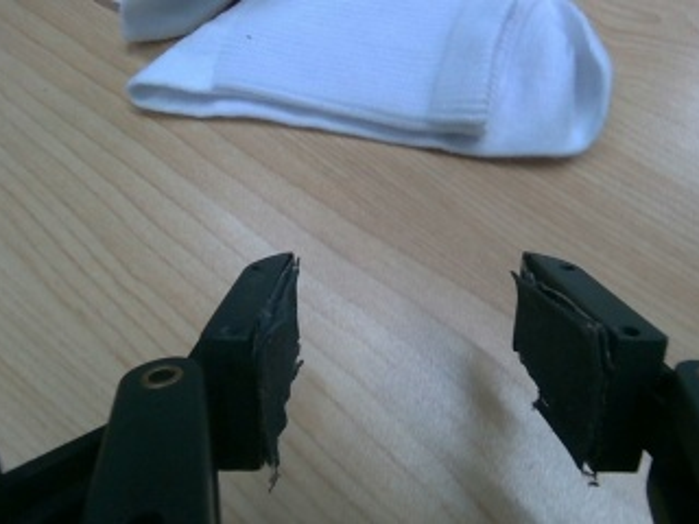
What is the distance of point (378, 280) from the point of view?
0.144 m

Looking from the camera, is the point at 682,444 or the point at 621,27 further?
the point at 621,27

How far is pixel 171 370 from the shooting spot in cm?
6.9

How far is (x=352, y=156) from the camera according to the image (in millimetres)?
167

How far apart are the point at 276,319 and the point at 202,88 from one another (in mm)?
126

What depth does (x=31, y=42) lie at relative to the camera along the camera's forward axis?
8.23 inches

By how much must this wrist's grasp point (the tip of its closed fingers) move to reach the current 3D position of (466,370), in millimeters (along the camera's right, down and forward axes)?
(19, 23, 18)

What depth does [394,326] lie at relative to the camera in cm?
13.7

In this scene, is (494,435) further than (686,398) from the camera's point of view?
Yes

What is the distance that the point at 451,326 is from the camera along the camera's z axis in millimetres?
135

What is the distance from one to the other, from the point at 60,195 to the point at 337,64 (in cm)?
11.0

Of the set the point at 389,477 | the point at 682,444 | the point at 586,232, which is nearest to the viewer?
the point at 682,444

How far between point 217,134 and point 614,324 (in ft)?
0.489

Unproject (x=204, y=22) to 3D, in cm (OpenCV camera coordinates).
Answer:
(-6.0, -10.0, 19.9)

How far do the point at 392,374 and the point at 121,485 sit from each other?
0.290ft

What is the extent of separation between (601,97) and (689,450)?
5.38 inches

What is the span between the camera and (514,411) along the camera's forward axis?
124 mm

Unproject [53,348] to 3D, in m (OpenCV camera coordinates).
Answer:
(-0.087, 0.025, 0.142)

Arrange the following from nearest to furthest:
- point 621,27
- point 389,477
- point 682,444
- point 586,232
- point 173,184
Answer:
point 682,444 → point 389,477 → point 586,232 → point 173,184 → point 621,27

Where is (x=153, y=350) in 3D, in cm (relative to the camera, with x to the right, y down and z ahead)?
(-5.7, 2.6, 14.0)

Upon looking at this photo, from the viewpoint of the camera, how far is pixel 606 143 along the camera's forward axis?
0.162m

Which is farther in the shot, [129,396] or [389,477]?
[389,477]

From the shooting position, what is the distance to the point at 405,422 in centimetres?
12.4

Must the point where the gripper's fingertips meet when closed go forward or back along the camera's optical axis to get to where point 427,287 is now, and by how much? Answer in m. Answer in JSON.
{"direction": "forward", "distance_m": 0.030}

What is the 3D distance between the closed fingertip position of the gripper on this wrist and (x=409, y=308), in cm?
2.8

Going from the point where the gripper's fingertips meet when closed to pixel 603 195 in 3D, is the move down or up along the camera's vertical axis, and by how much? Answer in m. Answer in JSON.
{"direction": "up", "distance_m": 0.028}
